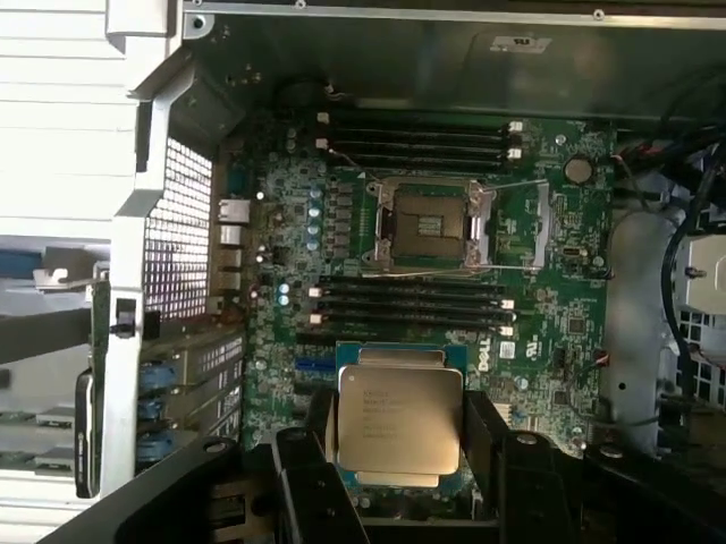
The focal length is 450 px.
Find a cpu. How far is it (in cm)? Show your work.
Pixel: (398, 418)
Opposite edges: (391, 485), (400, 345)
Apparent span = sqrt((400 - 391)^2 + (485 - 345)^2) = 140 px
True span ≈ 4.5 cm
Depth = focal length * true span / apparent span = 450 * 4.5 / 140 = 14.5 cm
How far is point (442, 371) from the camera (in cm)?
14.2
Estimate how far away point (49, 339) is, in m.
0.338
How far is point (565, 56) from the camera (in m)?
0.242
